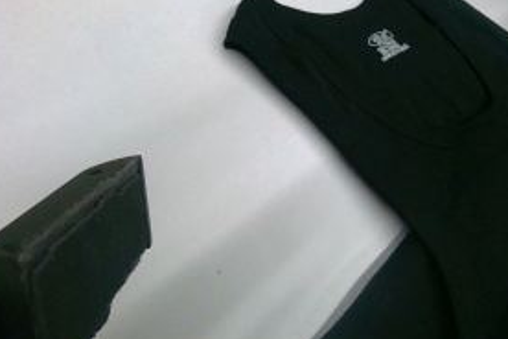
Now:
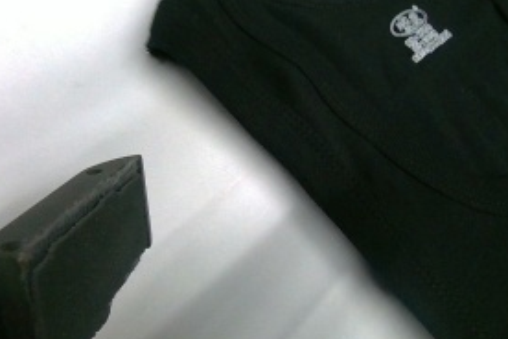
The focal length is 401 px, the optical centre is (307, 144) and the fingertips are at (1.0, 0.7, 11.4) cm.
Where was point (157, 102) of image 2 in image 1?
[229, 73]
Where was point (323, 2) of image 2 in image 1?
[326, 25]
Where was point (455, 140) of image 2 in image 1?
[408, 106]
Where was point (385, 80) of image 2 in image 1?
[364, 70]
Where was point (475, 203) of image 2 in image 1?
[419, 139]
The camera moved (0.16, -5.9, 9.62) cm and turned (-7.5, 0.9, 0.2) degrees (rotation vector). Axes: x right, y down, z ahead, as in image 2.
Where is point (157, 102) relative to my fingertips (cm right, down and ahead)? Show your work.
Same point in image 1: (229, 73)
Lens distortion: small
Without the rotation = (229, 73) rotated by (7.5, -0.9, -0.2) degrees = (219, 17)
Disparity in y = 17 - 102 = -85 px
Pixels from centre = 17 - 144 = -127 px
Depth = (focal length * move down - pixels from centre * move ahead) / disparity = (401 * (-5.9) - (-127) * 9.62) / (-85) = (-2365.9 - (-1221.74)) / (-85) = -1144.16 / (-85) = 13.5 cm
Right of the camera = (x - centre x) * depth / focal length = (157 - 307) * 13.5 / 401 = -5.0 cm
Down from the camera = (y - centre y) * depth / focal length = (102 - 144) * 13.5 / 401 = -1.4 cm
Offset = (right, down, depth) - fingertips = (-5.0, -1.4, 13.5) - (1.0, 0.7, 11.4) = (-6.0, -2.1, 2.1) cm
If I closed now, would that point be between the fingertips? no
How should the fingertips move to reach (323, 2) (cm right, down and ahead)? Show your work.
Same point in image 1: (326, 25)
Lens distortion: small
Without the rotation = (326, 25) rotated by (7.5, -0.9, -0.2) degrees = (320, -35)
Disparity in y = -35 - 2 = -37 px
Pixels from centre = -35 - 144 = -179 px
Depth = (focal length * move down - pixels from centre * move ahead) / disparity = (401 * (-5.9) - (-179) * 9.62) / (-37) = (-2365.9 - (-1721.98)) / (-37) = -643.92 / (-37) = 17.4 cm
Right of the camera = (x - centre x) * depth / focal length = (323 - 307) * 17.4 / 401 = 0.7 cm
Down from the camera = (y - centre y) * depth / focal length = (2 - 144) * 17.4 / 401 = -6.2 cm
Offset = (right, down, depth) - fingertips = (0.7, -6.2, 17.4) - (1.0, 0.7, 11.4) = (-0.3, -6.9, 6.0) cm
If I closed now, would that point be between the fingertips? no
